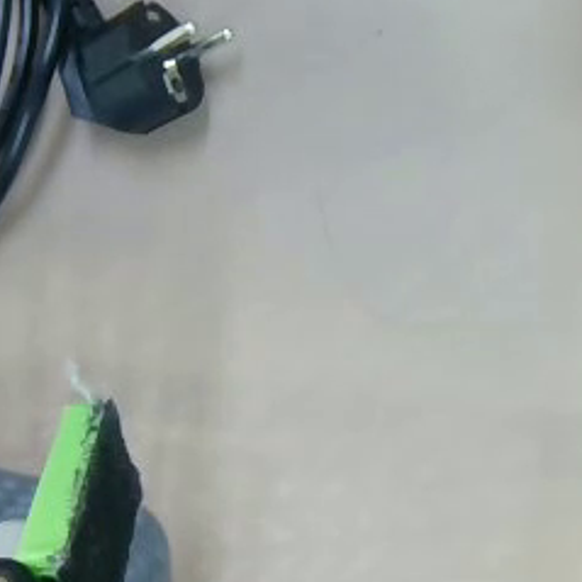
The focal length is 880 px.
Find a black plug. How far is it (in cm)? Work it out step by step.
Pixel: (130, 69)
Endpoints: (74, 43), (204, 93)
Apparent size = sqrt((204 - 74)^2 + (93 - 43)^2) = 139 px
Physical size ≈ 4.3 cm
Depth = focal length * physical size / apparent size = 880 * 4.3 / 139 = 27.2 cm
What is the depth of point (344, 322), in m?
0.282
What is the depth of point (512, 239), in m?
0.279
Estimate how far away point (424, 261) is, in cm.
28.0
